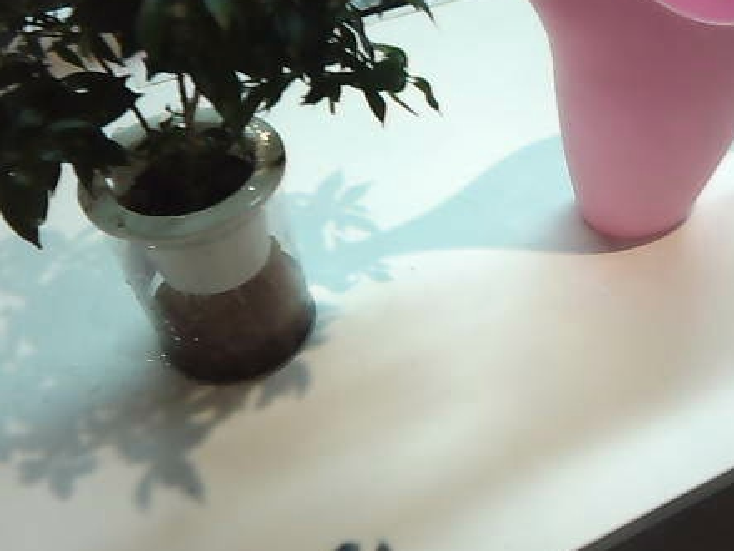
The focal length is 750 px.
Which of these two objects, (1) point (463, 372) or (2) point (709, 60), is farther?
(1) point (463, 372)

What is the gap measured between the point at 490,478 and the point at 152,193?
249 millimetres

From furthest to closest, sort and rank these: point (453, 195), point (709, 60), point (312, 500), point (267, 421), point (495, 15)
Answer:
1. point (495, 15)
2. point (453, 195)
3. point (267, 421)
4. point (312, 500)
5. point (709, 60)

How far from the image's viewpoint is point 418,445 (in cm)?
44.8

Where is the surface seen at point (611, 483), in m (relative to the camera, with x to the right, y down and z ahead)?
(0.138, 0.118, 0.418)

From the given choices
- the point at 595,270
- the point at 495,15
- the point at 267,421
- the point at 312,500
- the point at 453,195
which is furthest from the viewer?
the point at 495,15

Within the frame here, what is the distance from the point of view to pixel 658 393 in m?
0.45

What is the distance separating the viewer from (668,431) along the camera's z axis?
0.43 meters

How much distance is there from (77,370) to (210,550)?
0.538ft

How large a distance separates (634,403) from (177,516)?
0.901 feet

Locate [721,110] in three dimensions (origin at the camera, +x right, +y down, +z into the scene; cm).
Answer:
(20.7, -9.7, 42.7)

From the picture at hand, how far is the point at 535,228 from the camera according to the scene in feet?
1.83

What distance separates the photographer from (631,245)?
0.53 m

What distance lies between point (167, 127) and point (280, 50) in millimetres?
111

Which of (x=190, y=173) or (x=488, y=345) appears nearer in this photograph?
(x=190, y=173)

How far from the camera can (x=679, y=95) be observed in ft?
1.35

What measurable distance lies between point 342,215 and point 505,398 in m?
0.20

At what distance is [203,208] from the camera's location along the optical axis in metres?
0.43

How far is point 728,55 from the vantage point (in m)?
0.39

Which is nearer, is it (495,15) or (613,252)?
(613,252)

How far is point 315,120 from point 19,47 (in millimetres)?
327

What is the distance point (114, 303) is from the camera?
0.55m

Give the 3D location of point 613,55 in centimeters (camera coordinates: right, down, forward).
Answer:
(13.3, -11.9, 39.9)
